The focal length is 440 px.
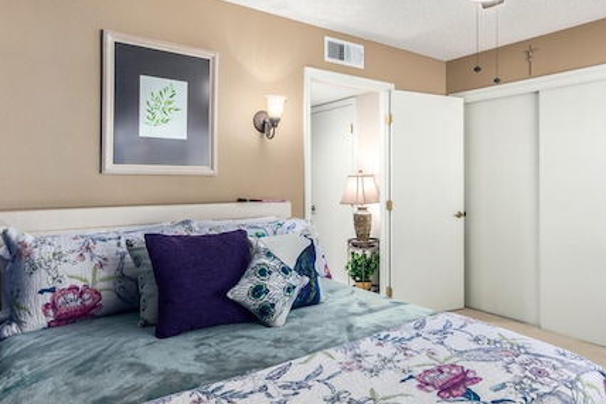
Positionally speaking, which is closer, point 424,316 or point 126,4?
point 424,316

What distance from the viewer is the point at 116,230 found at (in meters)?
2.42

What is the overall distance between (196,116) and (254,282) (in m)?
1.41

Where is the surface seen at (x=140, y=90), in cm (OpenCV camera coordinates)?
(-96, -67, 271)

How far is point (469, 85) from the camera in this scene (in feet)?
13.4

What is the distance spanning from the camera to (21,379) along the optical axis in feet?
4.91

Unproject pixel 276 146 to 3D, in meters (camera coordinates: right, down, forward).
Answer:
(-0.18, -0.41, 3.27)

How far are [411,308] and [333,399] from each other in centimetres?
91

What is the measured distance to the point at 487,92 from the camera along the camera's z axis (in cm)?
392

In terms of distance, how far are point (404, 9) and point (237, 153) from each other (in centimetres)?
157

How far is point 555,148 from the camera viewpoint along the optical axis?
3414mm

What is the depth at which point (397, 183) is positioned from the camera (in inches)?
152

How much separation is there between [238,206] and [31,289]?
1278 millimetres

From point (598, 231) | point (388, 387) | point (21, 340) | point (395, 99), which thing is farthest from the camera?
point (395, 99)

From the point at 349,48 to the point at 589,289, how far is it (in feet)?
8.95

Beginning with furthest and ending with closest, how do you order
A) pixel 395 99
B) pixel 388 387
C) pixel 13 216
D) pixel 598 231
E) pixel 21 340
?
1. pixel 395 99
2. pixel 598 231
3. pixel 13 216
4. pixel 21 340
5. pixel 388 387

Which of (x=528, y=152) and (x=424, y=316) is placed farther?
(x=528, y=152)

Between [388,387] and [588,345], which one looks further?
[588,345]

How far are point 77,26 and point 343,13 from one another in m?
1.70

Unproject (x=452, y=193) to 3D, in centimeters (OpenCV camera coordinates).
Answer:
(145, -8, 411)

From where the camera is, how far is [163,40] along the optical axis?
2.78m

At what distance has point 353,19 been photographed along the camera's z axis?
3.23m

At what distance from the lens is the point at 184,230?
7.94ft
